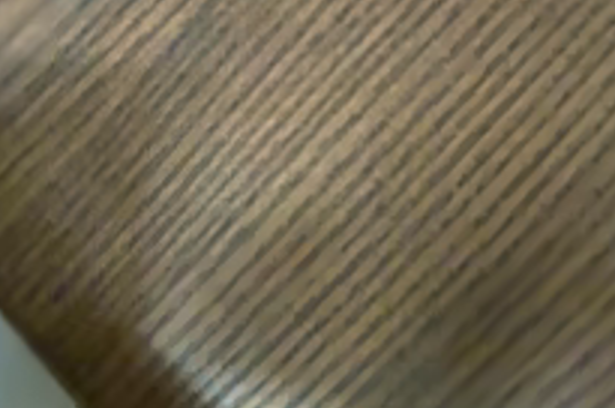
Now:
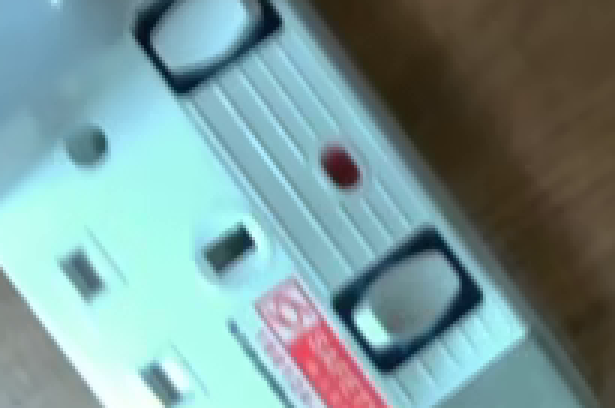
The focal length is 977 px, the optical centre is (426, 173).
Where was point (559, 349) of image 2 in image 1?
out of view
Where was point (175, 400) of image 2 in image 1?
out of view
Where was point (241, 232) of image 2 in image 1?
out of view
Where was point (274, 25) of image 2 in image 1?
out of view
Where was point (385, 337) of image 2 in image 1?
out of view
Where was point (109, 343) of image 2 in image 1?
out of view
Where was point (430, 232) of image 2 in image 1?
out of view
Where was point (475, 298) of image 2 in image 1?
out of view
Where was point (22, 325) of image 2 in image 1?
out of view
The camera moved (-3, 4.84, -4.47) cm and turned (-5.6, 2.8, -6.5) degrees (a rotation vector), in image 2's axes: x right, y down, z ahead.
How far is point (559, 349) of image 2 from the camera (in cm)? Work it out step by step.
Same point in image 1: out of view, so can't triangulate
Depth: about 16.7 cm
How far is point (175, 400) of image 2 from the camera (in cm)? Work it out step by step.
Same point in image 1: out of view, so can't triangulate
Depth: about 16.0 cm
